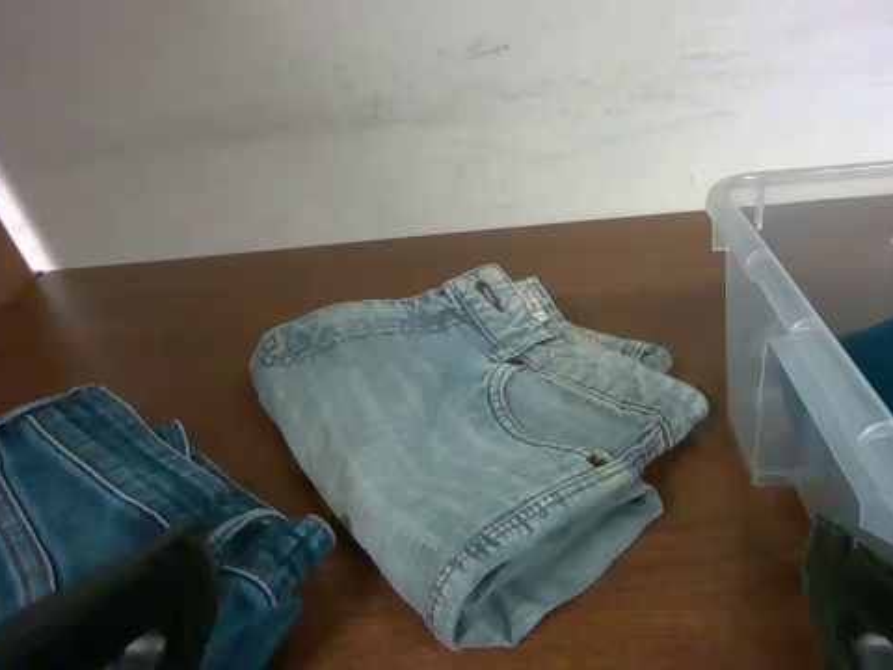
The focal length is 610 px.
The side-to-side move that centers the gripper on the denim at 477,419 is 20 mm left.
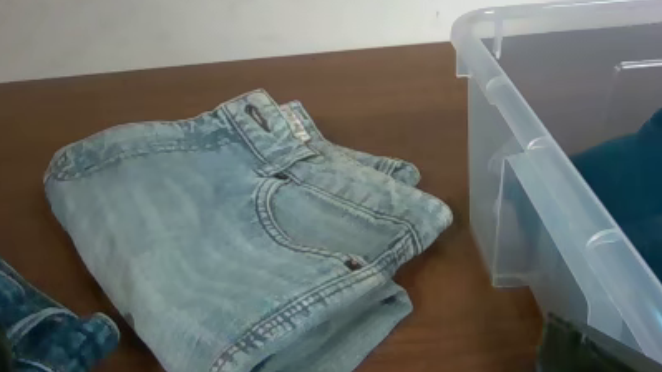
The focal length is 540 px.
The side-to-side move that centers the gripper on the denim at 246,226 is 20 mm left.
